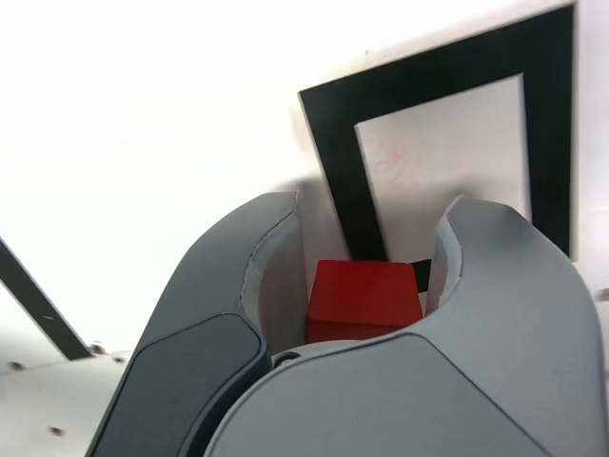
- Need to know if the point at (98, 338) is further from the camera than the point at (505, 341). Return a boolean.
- True
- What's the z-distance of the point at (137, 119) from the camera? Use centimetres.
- Approximately 15.5 centimeters.
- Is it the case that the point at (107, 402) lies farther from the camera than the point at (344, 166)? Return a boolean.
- True
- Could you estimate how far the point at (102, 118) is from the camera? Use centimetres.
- Depth: 15.6 centimeters.
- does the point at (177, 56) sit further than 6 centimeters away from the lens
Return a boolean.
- True
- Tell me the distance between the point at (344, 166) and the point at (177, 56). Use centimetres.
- The distance is about 7.8 centimeters.
